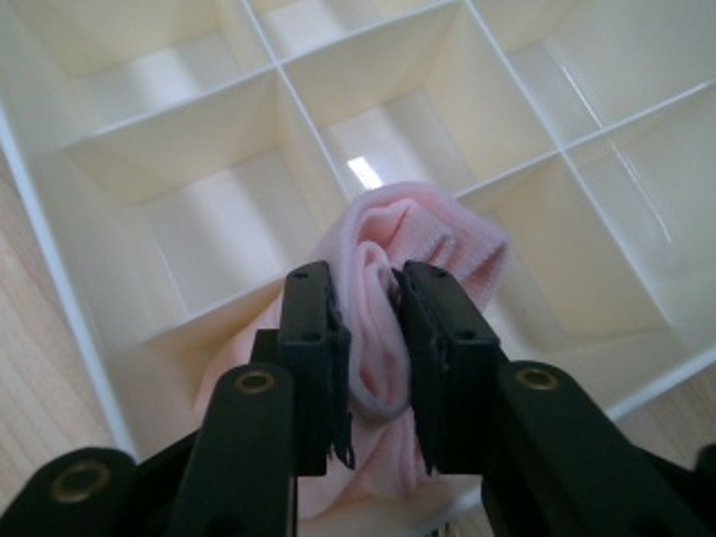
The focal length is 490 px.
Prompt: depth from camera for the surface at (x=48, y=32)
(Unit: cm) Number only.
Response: 15.6

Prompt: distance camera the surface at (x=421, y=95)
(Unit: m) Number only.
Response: 0.197

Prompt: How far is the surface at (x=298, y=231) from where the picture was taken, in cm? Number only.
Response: 17.8

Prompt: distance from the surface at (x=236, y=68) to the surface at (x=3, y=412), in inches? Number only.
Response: 5.9

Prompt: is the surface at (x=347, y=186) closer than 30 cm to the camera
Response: Yes

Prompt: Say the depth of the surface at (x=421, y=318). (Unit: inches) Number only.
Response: 3.3

